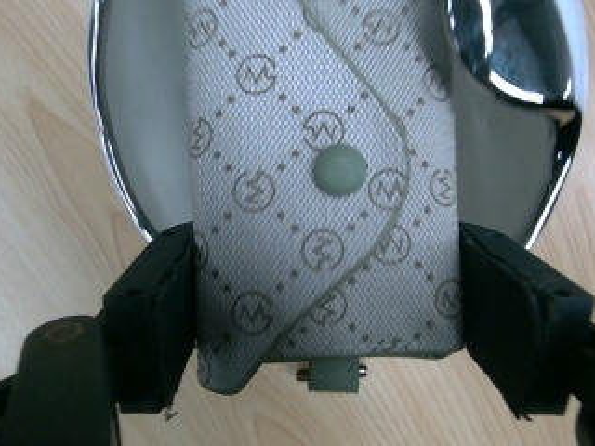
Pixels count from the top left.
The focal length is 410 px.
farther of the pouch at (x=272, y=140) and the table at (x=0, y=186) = the table
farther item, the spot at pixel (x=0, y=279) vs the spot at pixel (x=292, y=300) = the spot at pixel (x=0, y=279)
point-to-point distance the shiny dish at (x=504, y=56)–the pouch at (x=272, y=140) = 5.0 cm
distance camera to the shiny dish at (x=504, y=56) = 8.2 cm
